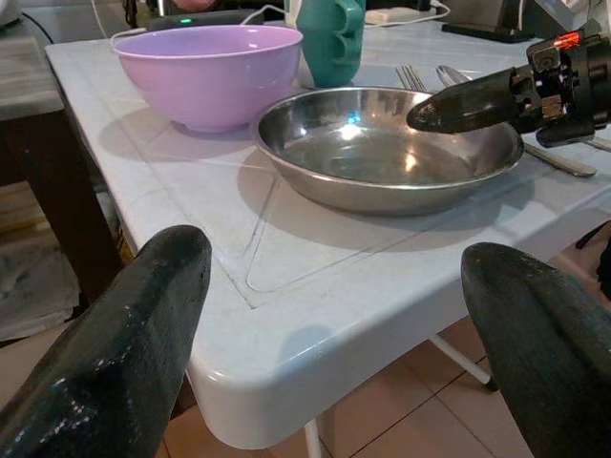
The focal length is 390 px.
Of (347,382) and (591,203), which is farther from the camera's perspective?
(591,203)

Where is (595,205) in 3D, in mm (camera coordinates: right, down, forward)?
(167, -13, 226)

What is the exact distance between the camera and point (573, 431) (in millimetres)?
61

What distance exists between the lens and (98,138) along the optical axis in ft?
1.00

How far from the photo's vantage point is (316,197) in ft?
0.69

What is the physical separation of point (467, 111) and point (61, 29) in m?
1.00

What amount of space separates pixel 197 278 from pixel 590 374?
0.248 ft

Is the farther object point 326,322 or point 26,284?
point 26,284

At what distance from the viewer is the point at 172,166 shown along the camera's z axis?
26.1 cm

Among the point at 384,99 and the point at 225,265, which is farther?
the point at 384,99

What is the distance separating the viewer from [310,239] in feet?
0.63

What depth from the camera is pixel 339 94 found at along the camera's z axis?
283 mm

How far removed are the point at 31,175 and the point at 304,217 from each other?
380 millimetres

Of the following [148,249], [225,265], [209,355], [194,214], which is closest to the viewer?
[148,249]

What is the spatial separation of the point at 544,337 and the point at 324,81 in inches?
13.93

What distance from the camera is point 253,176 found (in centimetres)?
24.6

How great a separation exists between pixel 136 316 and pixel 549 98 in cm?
22.5

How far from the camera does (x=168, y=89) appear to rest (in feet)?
0.85

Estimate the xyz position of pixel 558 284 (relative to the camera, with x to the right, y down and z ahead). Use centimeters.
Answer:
(4.6, 1.0, 7.1)

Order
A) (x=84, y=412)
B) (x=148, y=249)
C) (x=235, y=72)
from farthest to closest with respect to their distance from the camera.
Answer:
(x=235, y=72) → (x=148, y=249) → (x=84, y=412)

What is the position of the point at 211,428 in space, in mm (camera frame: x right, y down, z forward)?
(-38, 78, 152)

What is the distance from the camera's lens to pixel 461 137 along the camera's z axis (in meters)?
0.26

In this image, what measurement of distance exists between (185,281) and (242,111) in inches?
8.50
